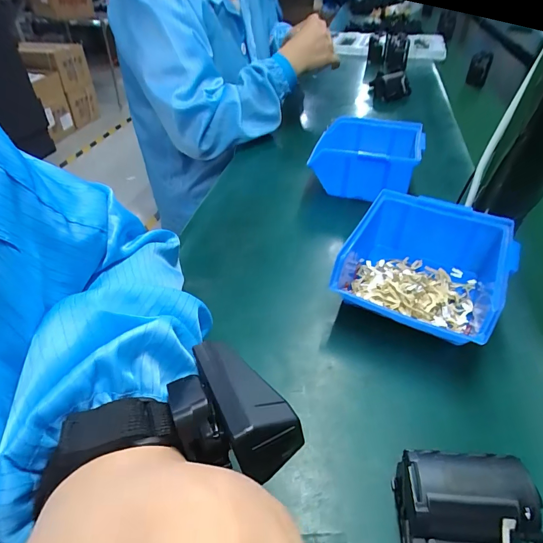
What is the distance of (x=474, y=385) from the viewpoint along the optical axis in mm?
280

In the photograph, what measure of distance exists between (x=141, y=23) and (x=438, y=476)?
0.554 meters

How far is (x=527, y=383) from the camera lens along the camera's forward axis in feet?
0.906

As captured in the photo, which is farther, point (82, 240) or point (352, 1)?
point (352, 1)

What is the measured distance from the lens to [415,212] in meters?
0.351

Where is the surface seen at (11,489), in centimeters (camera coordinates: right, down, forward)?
(-9.9, 8.3, 14.1)

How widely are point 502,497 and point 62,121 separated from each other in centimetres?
206.8

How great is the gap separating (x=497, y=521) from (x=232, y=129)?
51.2 centimetres

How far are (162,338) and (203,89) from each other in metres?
0.425

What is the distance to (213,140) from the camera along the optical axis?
54.5 centimetres

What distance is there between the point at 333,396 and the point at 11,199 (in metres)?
0.239

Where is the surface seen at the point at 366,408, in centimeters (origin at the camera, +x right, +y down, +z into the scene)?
(7.0, 10.2, 27.6)

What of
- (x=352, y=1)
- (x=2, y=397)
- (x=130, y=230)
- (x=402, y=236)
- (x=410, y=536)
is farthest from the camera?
(x=352, y=1)

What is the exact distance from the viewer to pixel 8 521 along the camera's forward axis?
0.466 ft

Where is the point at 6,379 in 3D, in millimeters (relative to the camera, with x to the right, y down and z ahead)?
(-116, 47, 162)

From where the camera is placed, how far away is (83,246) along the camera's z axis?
0.222 meters

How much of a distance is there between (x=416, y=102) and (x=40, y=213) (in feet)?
2.205

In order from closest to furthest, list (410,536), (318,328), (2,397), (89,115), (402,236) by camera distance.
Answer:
(2,397) → (410,536) → (318,328) → (402,236) → (89,115)

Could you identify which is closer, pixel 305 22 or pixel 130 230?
pixel 130 230

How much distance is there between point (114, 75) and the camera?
4.721 ft

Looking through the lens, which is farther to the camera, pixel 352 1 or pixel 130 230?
pixel 352 1

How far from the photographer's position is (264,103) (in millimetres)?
526

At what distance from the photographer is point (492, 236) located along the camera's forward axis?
33.0 centimetres
